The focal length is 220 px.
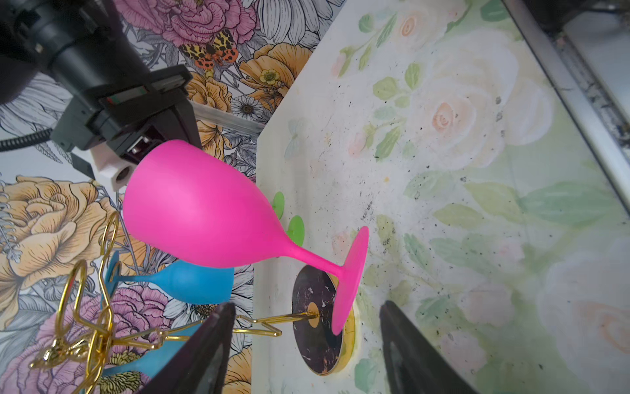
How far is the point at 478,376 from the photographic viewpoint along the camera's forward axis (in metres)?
0.194

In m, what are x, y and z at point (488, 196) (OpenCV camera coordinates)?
(0.169, 0.006, 0.206)

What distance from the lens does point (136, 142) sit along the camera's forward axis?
0.182 m

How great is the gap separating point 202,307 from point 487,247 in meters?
0.680

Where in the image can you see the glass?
[204,211]

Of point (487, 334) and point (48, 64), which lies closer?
point (48, 64)

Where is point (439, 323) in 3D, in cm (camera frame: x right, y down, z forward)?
(13.5, 12.7, 22.5)

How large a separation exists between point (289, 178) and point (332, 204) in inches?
7.75

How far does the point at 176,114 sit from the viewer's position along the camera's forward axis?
188mm

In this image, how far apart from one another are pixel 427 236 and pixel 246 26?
620 millimetres

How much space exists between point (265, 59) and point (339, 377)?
2.365ft

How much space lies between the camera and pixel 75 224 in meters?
0.549

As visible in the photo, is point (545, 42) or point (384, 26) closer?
point (545, 42)

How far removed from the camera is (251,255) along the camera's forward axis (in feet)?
0.543

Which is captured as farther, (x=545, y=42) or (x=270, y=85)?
(x=270, y=85)

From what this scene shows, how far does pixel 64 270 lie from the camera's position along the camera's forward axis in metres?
0.514

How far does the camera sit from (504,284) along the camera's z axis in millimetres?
188

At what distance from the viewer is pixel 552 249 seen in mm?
167
